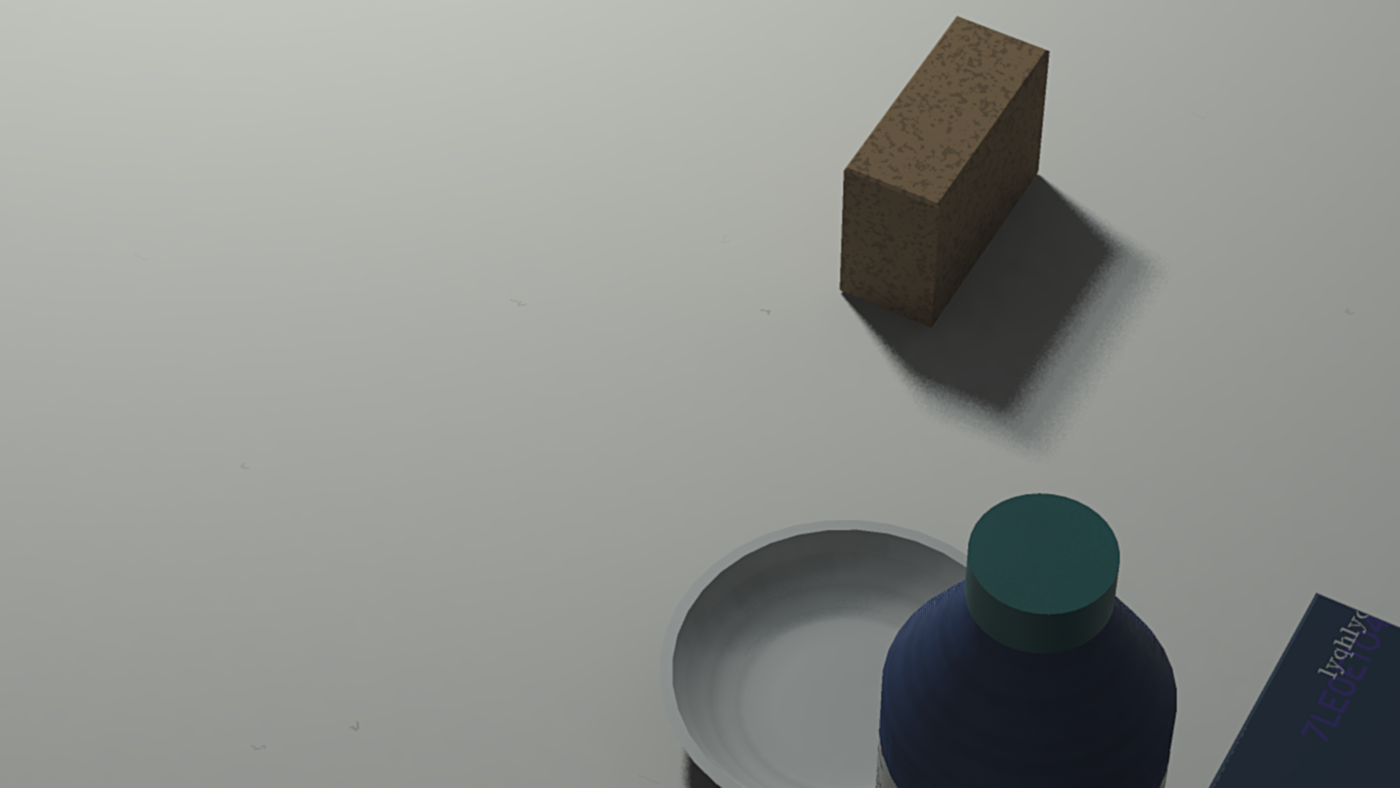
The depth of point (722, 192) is 100.1 cm.
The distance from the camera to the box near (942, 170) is 94.1 cm.
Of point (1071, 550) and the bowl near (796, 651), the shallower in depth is point (1071, 550).
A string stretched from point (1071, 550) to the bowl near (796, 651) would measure 17.9 cm.
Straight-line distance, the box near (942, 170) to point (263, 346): 18.3 cm.
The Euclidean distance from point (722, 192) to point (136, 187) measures 15.9 cm.
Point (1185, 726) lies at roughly 88.8 cm from the camera.
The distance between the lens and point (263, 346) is 96.7 cm.
